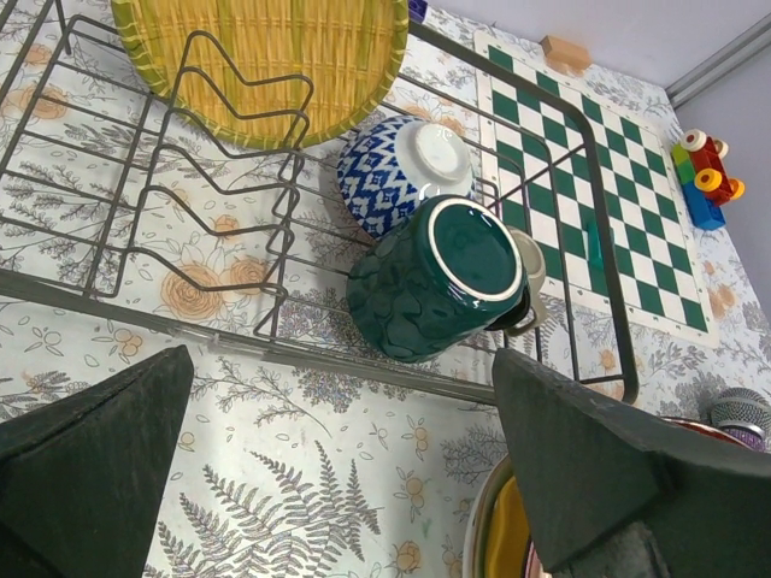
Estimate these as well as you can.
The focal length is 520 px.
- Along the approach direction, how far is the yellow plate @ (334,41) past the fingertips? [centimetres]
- 25.9 centimetres
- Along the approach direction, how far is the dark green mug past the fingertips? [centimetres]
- 11.1 centimetres
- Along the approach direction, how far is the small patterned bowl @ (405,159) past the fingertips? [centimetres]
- 22.8 centimetres
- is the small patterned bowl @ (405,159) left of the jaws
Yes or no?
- no
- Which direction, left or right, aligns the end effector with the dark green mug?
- right
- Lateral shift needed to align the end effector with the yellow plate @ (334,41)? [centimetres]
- left: 0.6 centimetres
